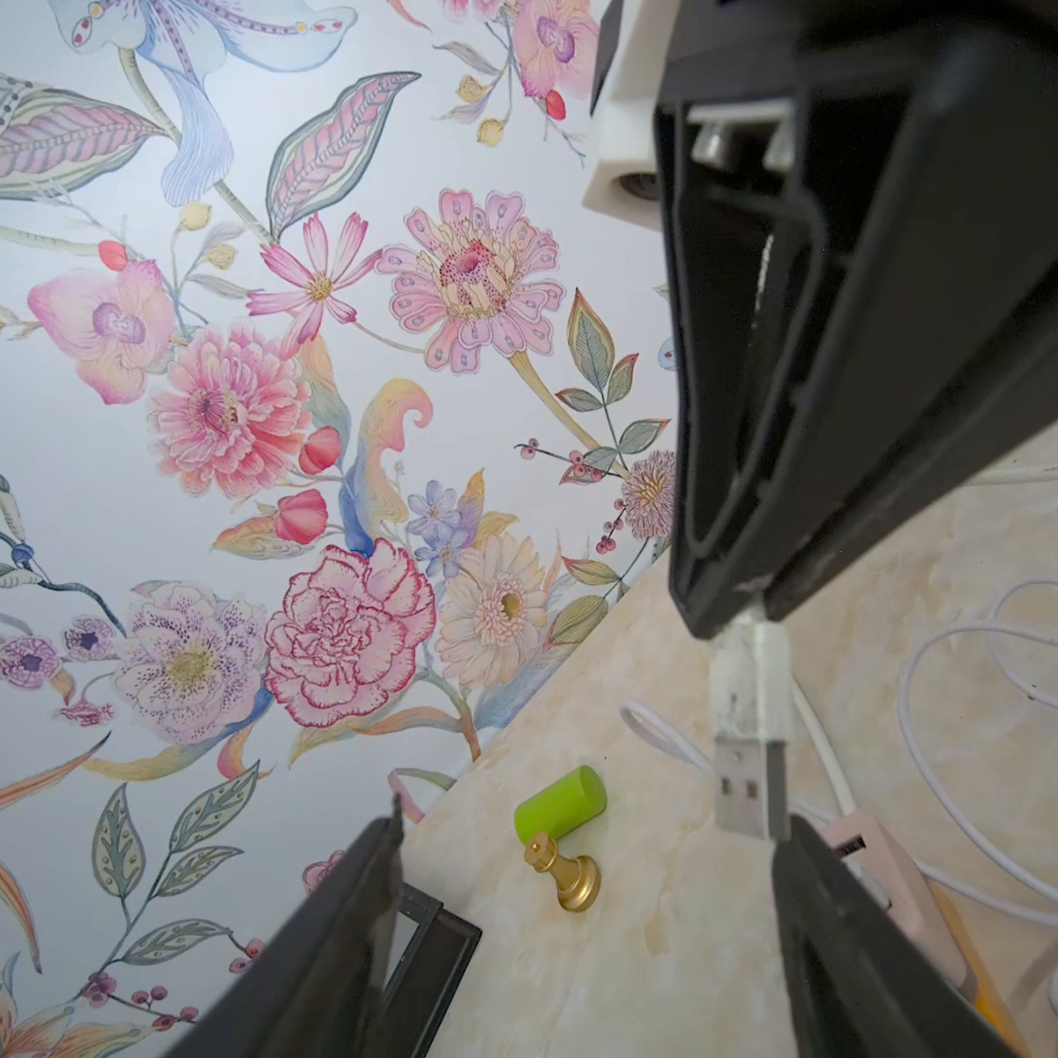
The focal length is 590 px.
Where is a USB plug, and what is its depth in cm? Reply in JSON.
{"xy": [748, 733], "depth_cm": 8.4}
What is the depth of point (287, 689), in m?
0.499
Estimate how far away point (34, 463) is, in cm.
41.6
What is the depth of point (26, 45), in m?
0.386
